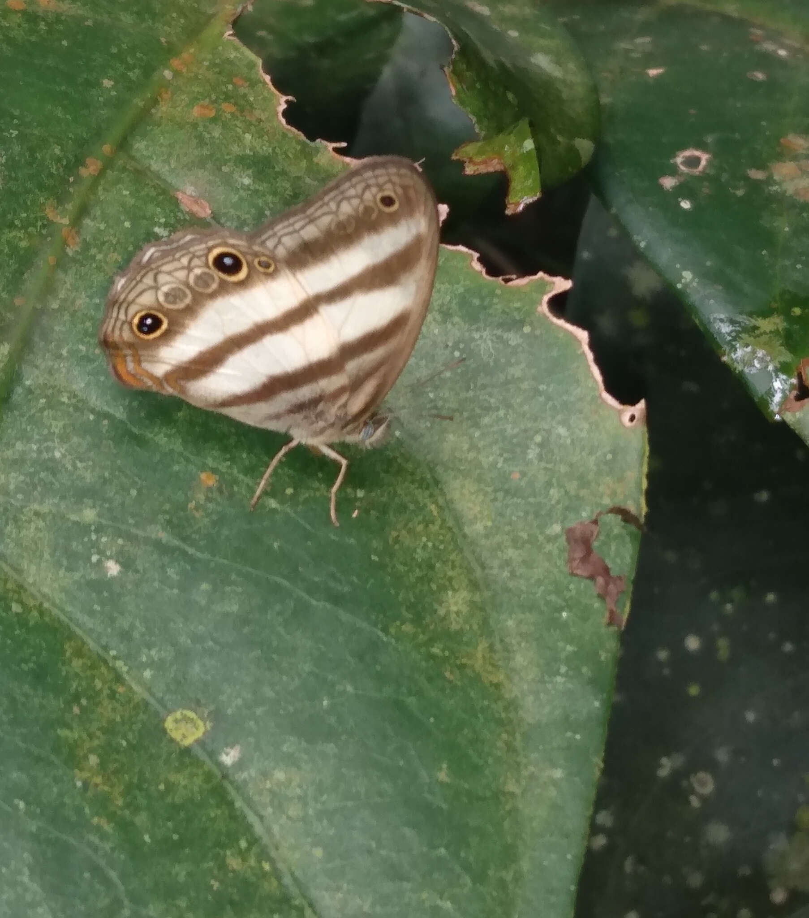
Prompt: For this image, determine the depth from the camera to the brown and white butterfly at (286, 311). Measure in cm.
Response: Roughly 11.2 cm from the viewpoint.

